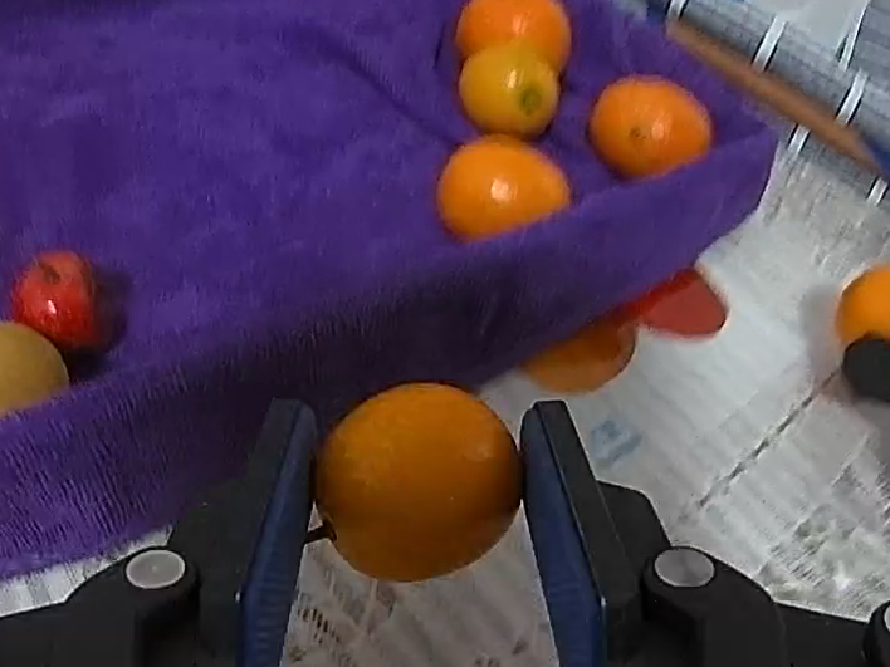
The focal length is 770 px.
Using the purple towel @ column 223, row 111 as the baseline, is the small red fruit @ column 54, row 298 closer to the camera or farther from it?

closer

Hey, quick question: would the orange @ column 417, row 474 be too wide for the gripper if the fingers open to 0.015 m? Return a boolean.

True

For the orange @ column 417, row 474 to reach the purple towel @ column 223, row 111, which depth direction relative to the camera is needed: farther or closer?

farther

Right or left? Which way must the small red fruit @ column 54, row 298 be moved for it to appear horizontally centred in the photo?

right

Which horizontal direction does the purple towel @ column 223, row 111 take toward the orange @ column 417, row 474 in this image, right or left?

right

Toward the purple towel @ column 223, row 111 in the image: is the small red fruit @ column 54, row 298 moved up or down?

up

